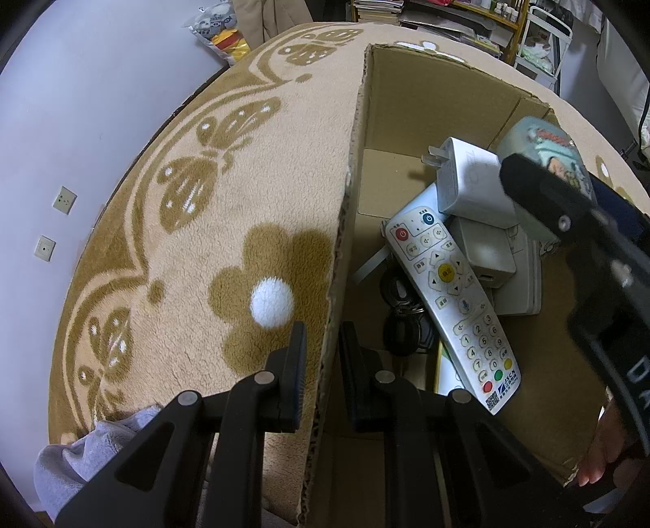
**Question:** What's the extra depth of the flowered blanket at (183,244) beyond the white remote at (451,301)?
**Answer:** About 77 mm

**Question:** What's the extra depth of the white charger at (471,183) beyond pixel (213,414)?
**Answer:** About 67 mm

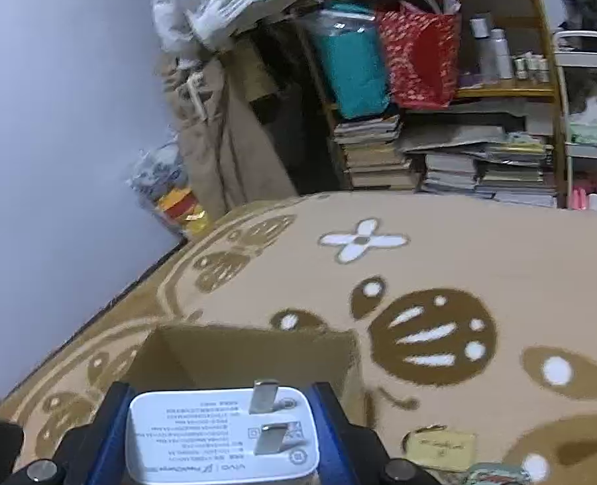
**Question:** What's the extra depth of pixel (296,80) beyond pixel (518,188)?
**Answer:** About 218 mm

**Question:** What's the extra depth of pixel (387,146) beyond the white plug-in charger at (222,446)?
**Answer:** About 1055 mm

